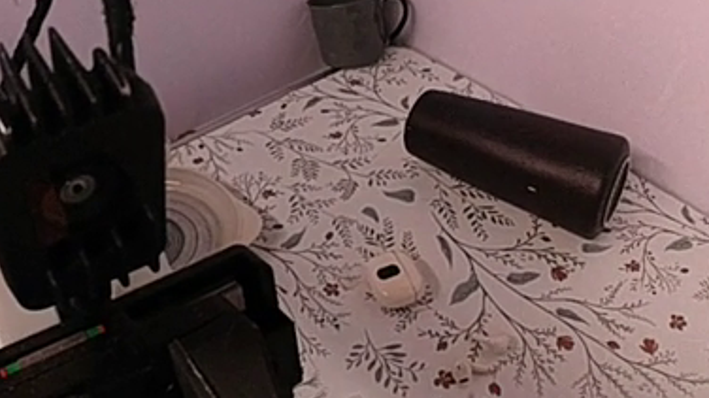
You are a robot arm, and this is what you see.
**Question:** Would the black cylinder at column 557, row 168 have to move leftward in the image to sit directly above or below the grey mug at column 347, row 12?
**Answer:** Yes.

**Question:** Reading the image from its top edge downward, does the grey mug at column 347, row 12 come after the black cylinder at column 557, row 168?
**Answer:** No.

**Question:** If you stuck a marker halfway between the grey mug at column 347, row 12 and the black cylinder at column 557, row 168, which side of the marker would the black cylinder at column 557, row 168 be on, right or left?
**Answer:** Right.

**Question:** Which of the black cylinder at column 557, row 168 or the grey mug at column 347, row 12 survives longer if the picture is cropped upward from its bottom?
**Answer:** The grey mug.

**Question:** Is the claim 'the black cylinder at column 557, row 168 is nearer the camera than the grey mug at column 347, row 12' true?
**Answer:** Yes.

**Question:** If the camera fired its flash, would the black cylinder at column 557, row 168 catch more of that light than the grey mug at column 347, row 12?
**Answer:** Yes.

